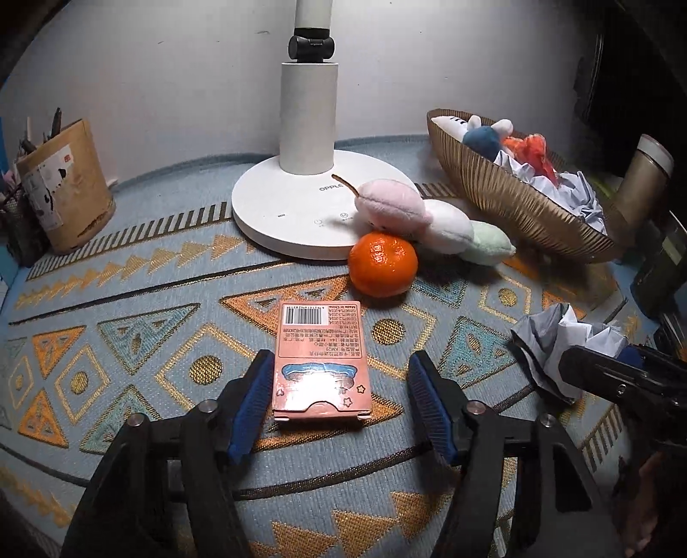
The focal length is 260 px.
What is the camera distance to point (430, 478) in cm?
9.2

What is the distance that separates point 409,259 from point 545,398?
0.412 ft

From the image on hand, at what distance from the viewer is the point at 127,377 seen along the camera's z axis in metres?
0.107

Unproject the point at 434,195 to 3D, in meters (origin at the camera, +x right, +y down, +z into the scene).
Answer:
(0.096, -0.093, 0.246)

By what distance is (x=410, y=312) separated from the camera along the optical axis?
0.500ft

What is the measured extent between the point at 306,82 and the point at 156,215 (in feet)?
0.581

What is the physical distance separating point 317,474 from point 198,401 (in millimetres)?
67

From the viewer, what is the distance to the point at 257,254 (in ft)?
0.571

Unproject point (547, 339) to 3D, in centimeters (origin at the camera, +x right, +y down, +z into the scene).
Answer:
(11.8, 3.1, 11.5)

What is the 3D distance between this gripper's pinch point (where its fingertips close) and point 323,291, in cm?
4.3

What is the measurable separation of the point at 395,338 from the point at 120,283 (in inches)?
7.84

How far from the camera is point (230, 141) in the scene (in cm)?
24.1

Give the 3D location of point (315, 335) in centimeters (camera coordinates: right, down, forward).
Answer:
(-1.1, 2.2, 11.5)

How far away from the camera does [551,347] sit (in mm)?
112

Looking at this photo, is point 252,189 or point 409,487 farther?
point 252,189

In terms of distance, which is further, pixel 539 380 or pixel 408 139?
pixel 408 139

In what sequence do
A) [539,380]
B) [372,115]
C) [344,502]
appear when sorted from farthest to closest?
[372,115]
[539,380]
[344,502]

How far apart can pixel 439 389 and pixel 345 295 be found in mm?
84

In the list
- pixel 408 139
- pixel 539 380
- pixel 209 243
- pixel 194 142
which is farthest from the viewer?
pixel 408 139

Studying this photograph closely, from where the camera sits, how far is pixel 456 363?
0.433ft

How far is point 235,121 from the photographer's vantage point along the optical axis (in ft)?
0.739

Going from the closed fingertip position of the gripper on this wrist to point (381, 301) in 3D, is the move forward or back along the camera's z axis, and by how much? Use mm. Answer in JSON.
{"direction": "forward", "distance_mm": 25}

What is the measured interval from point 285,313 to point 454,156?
17.6cm

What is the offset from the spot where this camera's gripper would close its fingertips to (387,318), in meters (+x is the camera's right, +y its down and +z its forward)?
(0.027, -0.016, 0.019)

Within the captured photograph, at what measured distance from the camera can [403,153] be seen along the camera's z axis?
292 mm

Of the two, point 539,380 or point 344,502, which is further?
point 539,380

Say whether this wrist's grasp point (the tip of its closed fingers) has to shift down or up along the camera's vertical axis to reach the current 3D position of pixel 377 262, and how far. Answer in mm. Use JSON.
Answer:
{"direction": "up", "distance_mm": 47}
